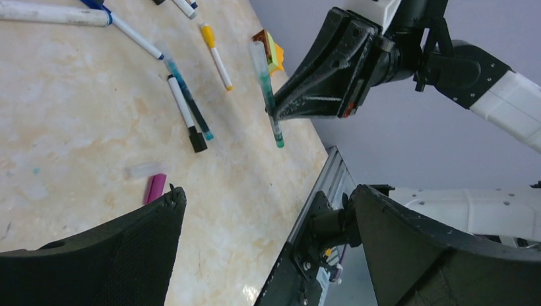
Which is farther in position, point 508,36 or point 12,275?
point 508,36

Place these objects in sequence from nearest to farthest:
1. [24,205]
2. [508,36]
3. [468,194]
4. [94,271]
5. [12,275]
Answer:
[12,275], [94,271], [24,205], [468,194], [508,36]

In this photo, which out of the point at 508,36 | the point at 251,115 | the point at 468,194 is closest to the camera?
the point at 468,194

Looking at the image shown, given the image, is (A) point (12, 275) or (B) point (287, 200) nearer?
(A) point (12, 275)

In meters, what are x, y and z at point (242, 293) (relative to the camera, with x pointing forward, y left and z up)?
(0.350, 0.035, -0.174)

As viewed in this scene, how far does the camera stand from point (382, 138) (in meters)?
0.73

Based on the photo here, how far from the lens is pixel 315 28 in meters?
0.67

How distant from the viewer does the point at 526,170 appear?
2.076 ft

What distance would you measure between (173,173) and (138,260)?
0.24 metres

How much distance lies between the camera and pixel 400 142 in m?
0.72

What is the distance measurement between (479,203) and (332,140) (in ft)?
1.42

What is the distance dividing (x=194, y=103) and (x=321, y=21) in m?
0.43

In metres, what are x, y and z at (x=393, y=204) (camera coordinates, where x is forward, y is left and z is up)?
(0.111, -0.048, -0.020)

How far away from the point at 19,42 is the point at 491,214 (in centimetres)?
55.3

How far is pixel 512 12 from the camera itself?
52.5 centimetres

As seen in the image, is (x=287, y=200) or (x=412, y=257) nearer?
(x=412, y=257)

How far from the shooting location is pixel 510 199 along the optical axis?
374 mm

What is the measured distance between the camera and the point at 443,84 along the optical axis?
1.053 feet

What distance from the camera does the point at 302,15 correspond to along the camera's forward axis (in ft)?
2.21

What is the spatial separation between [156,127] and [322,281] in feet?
1.25

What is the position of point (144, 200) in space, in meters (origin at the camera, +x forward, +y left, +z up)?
(0.285, 0.127, -0.047)

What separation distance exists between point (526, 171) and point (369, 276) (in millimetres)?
429

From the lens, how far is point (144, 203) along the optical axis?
28.4cm
